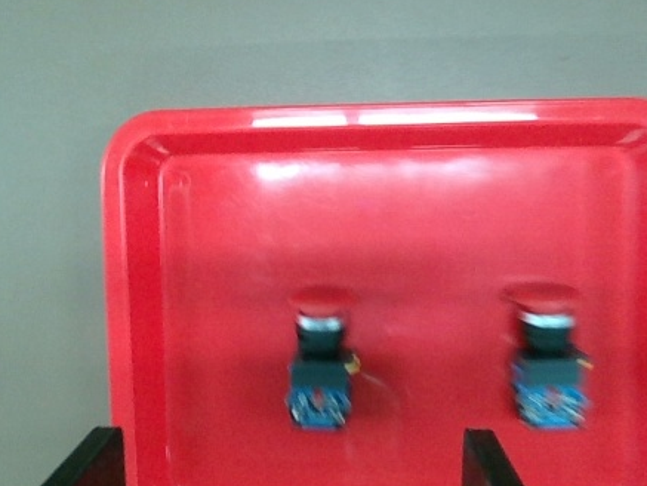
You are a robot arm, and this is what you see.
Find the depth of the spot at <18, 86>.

35.2 cm.

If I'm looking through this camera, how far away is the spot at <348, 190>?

34.3 cm.

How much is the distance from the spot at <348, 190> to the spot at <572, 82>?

14.5 cm.

